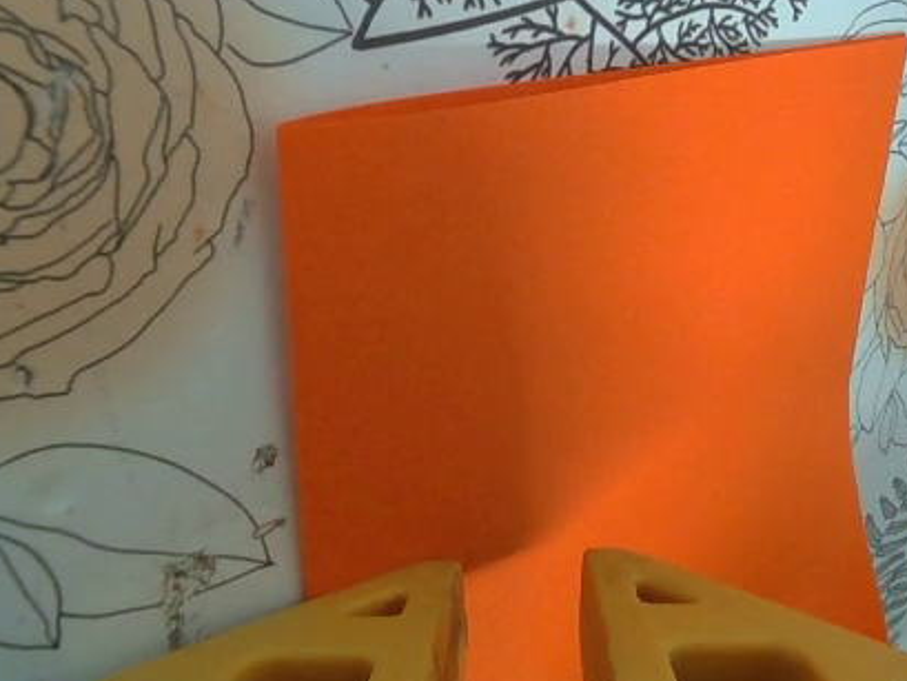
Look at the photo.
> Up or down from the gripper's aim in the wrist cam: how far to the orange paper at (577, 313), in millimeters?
Up 28mm
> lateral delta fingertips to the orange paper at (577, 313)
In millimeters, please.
Right 6mm
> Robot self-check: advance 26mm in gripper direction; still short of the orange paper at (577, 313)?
No
